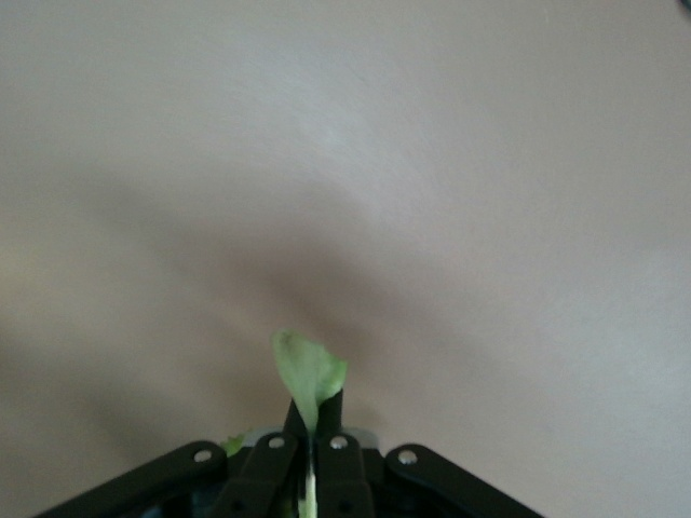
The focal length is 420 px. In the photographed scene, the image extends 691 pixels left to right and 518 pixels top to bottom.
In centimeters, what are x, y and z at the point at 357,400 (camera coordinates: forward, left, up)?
(24.9, -0.6, -8.3)

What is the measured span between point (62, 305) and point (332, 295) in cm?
14.9

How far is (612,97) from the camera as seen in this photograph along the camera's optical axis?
22.9cm

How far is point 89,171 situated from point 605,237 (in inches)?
11.37

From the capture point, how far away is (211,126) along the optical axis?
218mm

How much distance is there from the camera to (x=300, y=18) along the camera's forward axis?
21.2 centimetres

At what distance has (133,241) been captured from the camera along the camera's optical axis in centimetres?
22.5

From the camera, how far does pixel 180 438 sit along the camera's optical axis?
24.6 cm

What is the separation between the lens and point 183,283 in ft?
0.756

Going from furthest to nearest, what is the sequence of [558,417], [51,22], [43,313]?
[558,417] > [43,313] > [51,22]

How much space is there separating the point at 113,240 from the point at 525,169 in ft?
0.751

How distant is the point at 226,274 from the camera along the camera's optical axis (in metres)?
0.231

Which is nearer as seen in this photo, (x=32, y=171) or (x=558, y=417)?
(x=32, y=171)

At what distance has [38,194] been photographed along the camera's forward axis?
0.218 metres

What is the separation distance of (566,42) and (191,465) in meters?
0.259

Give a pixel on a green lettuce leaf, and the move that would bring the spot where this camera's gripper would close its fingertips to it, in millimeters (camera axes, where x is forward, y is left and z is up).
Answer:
(308, 372), offset (-9, 4, 18)

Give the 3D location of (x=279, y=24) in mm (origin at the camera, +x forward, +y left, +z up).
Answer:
(211, 35, 121)
